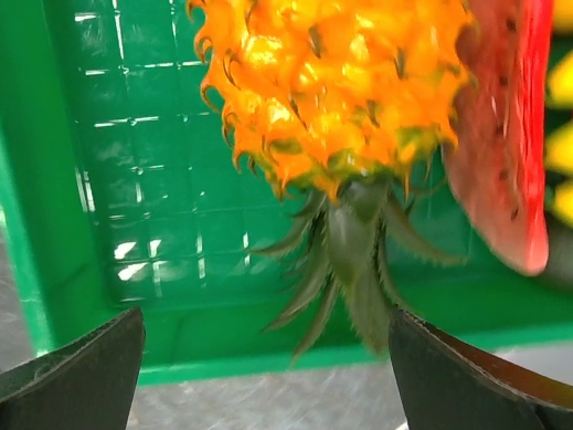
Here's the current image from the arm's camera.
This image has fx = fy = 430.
Question: gripper axis vs the green tray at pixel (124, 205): inside 0.04 m?
Answer: No

Question: gripper axis vs the pineapple: inside 0.03 m?
Answer: No

Question: Sighting down the gripper, is the watermelon slice within 0.05 m of that line?
Answer: No

Question: At what distance from the camera does the green tray appear? Report lengths in m. No need to be exact. Tell me briefly.
Answer: The green tray sits about 0.24 m away.

